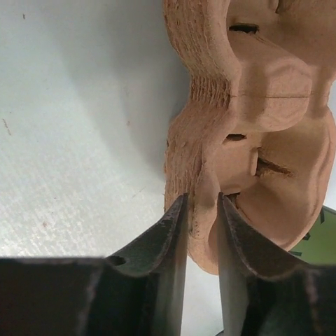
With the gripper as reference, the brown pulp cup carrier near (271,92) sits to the right.
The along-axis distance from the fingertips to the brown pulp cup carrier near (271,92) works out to 41 millimetres.
